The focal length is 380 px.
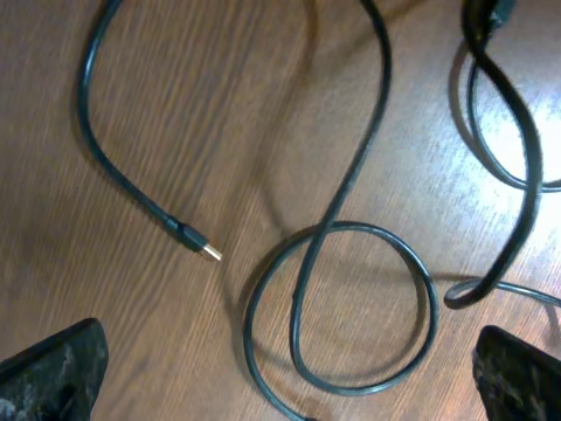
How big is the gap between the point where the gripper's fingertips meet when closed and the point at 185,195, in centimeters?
16.2

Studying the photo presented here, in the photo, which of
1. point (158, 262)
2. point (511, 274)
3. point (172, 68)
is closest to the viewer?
point (172, 68)

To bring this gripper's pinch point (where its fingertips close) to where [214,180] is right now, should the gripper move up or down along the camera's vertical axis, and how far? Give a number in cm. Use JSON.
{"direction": "up", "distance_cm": 5.3}

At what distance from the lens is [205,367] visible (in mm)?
262

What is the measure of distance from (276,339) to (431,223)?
0.132 m

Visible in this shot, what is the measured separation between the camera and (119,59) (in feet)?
0.722

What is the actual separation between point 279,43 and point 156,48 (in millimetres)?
72

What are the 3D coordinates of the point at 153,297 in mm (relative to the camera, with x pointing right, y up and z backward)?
(-82, -57, -249)

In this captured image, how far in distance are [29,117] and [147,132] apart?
0.067 meters

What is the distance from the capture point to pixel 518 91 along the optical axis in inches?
9.43

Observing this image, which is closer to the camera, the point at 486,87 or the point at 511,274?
the point at 486,87

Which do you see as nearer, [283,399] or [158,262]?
[158,262]

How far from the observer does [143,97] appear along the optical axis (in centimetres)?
22.5

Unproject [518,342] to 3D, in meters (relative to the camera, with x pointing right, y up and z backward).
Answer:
(0.052, -0.029, -0.081)

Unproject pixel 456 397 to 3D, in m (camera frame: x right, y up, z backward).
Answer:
(0.134, -0.142, -0.283)

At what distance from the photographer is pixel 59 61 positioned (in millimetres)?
218

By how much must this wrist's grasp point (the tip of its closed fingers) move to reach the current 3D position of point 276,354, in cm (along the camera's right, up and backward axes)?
(-0.6, -6.6, -16.9)

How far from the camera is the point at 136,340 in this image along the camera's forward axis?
254 mm

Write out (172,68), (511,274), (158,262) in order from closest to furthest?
1. (172,68)
2. (158,262)
3. (511,274)

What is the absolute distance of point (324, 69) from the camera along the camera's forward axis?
0.749 feet

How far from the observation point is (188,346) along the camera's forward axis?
0.846ft

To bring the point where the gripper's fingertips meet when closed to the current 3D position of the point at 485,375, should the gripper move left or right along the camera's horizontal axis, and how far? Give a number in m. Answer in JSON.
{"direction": "right", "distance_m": 0.046}

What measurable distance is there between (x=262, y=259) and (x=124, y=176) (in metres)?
0.099

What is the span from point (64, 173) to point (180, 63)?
0.313ft

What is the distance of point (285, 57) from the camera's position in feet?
0.740

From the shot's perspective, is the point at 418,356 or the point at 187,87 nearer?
the point at 187,87
